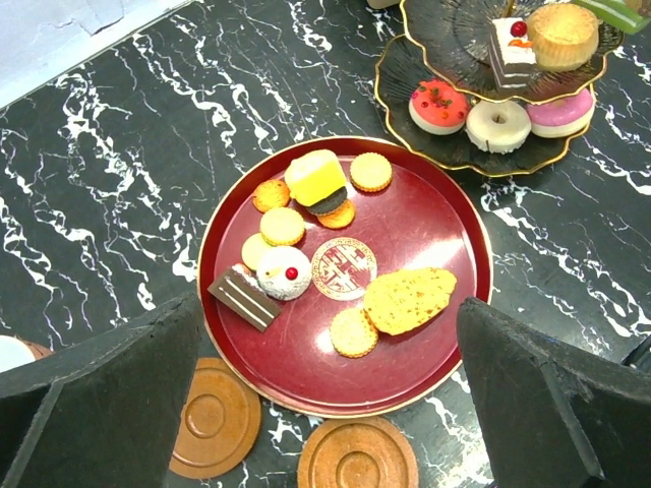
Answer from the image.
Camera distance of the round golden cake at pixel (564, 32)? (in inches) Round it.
15

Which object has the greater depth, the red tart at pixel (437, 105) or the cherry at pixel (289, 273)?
red tart

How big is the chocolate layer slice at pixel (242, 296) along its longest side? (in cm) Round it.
7

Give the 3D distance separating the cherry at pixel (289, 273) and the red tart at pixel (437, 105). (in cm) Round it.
26

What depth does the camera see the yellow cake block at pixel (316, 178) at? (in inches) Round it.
18

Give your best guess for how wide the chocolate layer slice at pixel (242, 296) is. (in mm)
34

